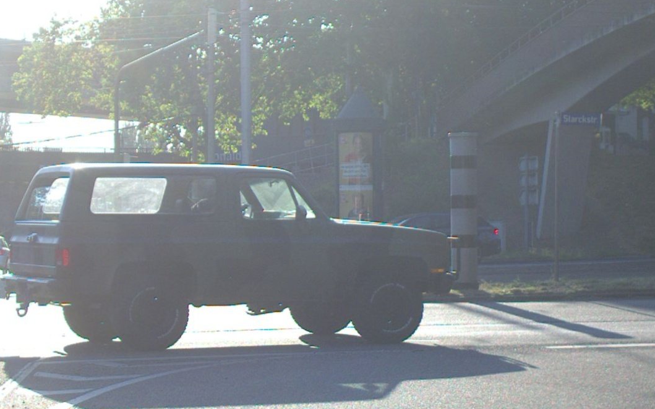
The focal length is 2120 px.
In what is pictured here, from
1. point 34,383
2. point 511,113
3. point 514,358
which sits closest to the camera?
point 34,383

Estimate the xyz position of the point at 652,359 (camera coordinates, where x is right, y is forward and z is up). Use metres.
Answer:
(3.18, 20.90, -1.51)

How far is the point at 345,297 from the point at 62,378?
478cm

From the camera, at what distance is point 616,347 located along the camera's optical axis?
22.8 metres

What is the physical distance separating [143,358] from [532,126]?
56.9 meters

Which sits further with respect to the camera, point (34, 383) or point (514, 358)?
point (514, 358)

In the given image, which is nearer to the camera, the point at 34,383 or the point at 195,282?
the point at 34,383

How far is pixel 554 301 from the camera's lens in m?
31.5

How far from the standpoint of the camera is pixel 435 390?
1754cm

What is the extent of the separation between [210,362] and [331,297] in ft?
9.33

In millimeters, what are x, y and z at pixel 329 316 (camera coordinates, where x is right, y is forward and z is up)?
(22, 24296, -1277)

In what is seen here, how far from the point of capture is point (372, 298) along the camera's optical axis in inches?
895

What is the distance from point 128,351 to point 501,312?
8.17m

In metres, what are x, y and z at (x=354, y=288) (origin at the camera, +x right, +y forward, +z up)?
(0.28, 22.49, -0.89)

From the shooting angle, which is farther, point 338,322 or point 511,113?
point 511,113

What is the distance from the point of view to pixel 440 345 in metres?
22.8

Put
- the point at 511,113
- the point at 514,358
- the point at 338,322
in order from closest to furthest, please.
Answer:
1. the point at 514,358
2. the point at 338,322
3. the point at 511,113

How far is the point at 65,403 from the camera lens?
1607 centimetres

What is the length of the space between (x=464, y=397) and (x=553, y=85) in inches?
2190

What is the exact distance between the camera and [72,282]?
21.4m

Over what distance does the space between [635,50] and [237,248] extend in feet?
139

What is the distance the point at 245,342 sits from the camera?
23.1 meters

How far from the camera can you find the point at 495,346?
22.8m
